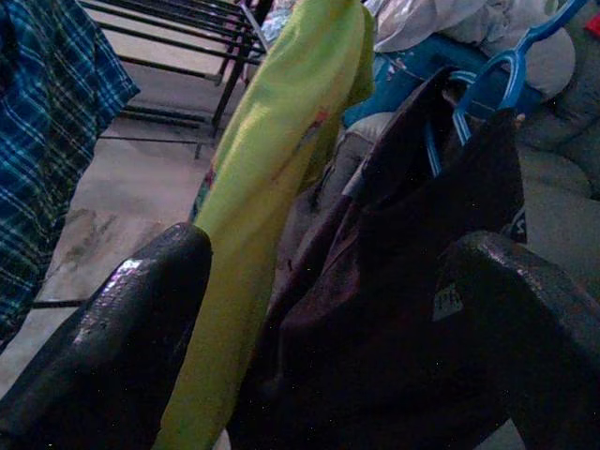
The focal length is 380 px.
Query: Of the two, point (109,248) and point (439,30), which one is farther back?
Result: Point (109,248)
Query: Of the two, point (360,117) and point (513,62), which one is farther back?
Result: Point (360,117)
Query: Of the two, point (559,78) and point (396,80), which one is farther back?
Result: Point (559,78)
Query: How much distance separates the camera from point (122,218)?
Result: About 991 mm
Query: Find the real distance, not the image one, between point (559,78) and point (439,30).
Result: About 376 mm
